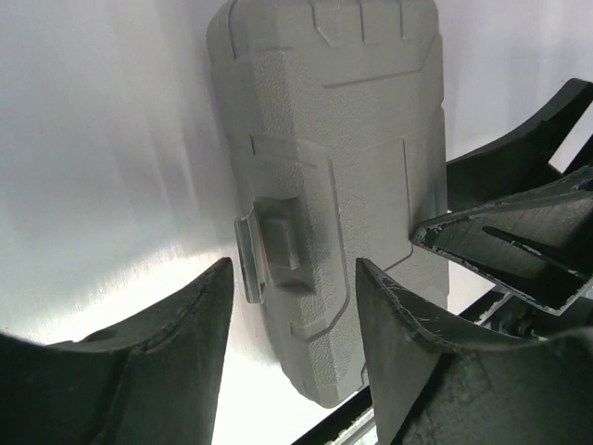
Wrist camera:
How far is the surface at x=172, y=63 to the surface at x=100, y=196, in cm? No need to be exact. about 6 cm
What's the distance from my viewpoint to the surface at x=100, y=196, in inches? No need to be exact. about 6 in
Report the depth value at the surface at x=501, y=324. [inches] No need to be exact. about 16 in
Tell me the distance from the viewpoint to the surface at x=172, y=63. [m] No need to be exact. about 0.15 m
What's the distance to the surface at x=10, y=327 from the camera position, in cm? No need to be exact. about 13 cm
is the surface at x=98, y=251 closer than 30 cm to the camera yes
